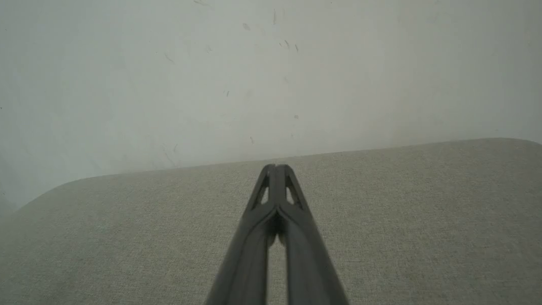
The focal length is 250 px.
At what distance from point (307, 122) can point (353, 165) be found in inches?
8.22

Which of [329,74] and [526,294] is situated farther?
[329,74]

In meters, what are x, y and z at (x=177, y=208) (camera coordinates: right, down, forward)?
(-0.142, 0.084, 0.388)

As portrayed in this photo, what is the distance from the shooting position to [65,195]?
1.795 ft

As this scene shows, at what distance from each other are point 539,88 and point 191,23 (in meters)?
0.731

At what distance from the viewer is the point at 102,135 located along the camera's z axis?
73.2 cm

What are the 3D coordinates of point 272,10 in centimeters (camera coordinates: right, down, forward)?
(0.3, -28.3, 48.3)

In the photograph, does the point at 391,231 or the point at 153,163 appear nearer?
the point at 391,231

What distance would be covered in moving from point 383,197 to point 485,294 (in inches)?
5.49

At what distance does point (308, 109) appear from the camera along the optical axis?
1.885 feet

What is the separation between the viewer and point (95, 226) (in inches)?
15.36

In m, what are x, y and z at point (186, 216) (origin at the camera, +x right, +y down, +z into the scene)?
(-0.121, 0.091, 0.365)

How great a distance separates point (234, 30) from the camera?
0.515 metres

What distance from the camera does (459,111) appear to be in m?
0.512

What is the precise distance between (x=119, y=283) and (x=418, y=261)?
1.022 ft

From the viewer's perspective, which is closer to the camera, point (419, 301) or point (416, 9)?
point (419, 301)

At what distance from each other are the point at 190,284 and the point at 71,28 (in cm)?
67.2

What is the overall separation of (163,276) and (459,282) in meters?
0.288

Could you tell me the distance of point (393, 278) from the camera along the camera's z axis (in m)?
0.226

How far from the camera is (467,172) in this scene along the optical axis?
34.0 centimetres

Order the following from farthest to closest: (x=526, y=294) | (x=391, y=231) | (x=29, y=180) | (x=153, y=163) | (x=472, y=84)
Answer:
(x=29, y=180) → (x=153, y=163) → (x=472, y=84) → (x=391, y=231) → (x=526, y=294)

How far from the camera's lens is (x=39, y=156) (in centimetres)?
83.6

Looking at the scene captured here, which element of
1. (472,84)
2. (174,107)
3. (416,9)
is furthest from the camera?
(174,107)
